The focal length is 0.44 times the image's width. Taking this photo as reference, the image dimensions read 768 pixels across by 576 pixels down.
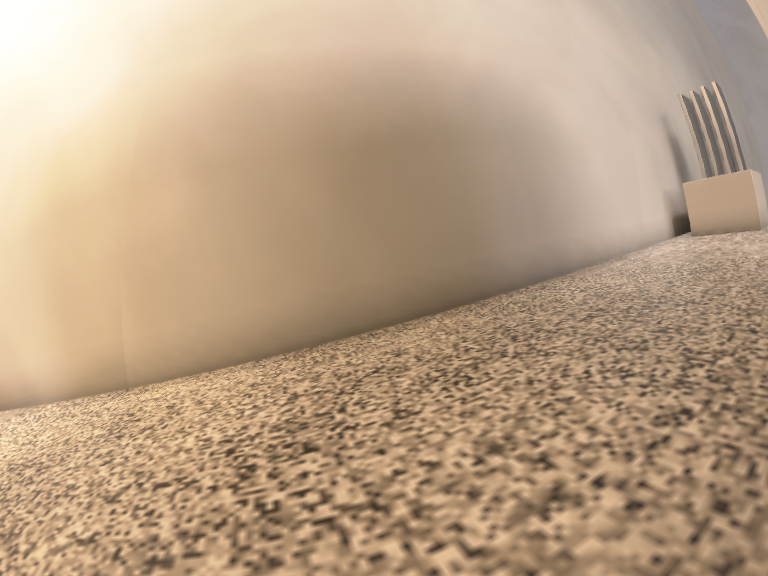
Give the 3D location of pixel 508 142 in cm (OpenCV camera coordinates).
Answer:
(14.4, -16.8, 34.4)

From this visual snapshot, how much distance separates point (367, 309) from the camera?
0.964 feet

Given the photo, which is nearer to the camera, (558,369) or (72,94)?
(558,369)

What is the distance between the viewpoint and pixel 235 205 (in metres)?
0.258

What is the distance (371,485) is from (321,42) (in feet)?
1.217

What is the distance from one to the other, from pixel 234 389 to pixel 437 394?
5.16 inches

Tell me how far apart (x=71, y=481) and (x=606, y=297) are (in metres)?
0.327

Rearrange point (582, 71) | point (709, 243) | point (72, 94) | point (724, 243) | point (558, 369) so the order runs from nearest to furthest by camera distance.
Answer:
point (558, 369) → point (72, 94) → point (724, 243) → point (709, 243) → point (582, 71)

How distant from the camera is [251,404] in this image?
0.157 m

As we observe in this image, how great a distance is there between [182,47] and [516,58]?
409 mm

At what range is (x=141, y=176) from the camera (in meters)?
0.230

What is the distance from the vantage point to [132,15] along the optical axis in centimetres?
20.8

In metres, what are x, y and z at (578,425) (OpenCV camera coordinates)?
(0.055, 0.039, 0.079)

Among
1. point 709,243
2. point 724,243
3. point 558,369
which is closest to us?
point 558,369

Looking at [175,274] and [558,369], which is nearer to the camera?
[558,369]

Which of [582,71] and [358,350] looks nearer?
[358,350]

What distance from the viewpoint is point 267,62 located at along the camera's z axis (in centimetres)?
26.2

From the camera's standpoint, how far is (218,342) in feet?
0.835

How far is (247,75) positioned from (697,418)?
0.378 meters

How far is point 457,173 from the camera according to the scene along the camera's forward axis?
32.2 cm

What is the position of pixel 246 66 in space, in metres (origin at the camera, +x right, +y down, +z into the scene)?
(-0.133, -0.215, 0.256)

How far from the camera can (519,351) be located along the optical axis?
0.155 m

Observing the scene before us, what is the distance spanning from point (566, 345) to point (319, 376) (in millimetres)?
135
